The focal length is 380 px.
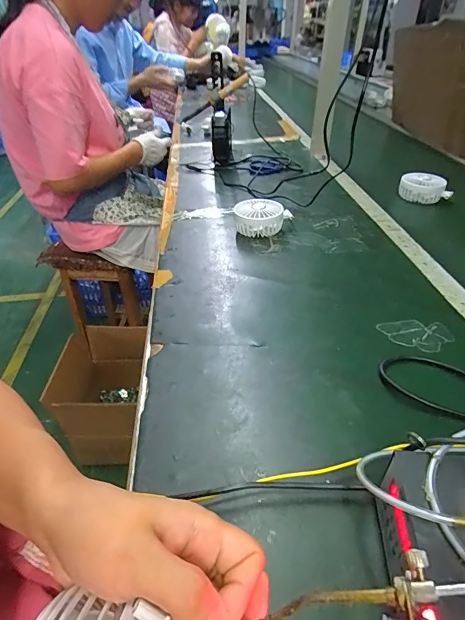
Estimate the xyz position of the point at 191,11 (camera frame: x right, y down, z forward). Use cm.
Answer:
(-23.3, -168.3, 213.2)

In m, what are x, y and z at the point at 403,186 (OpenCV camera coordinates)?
(0.356, -0.258, 0.788)

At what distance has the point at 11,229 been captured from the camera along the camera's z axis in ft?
6.991

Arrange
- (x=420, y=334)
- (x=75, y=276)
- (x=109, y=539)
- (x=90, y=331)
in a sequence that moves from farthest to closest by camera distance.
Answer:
(x=90, y=331)
(x=75, y=276)
(x=420, y=334)
(x=109, y=539)

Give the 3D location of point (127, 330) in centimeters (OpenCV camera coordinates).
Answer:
(-31.5, 6.3, 113.7)

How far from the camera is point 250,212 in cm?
65.5

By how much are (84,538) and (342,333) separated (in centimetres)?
36.2

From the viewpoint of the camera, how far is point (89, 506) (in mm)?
195

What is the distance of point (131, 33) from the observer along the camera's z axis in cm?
163.1

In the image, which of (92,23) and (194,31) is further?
(194,31)

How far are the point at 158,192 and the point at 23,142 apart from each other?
43.9cm

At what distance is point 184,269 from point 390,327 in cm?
31.3

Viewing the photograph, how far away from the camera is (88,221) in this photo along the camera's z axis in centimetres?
92.9

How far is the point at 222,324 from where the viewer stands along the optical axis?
0.489 meters

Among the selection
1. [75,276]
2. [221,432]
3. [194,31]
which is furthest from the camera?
[194,31]

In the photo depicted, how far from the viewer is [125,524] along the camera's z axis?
7.21 inches

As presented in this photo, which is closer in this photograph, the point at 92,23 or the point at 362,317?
the point at 362,317

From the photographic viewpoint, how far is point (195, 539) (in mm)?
190

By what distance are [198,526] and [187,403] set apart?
0.200m

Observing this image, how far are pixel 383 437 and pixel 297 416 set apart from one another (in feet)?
0.267

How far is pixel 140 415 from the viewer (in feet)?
1.252

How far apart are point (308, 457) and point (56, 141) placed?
2.490ft

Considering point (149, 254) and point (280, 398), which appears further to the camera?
point (149, 254)
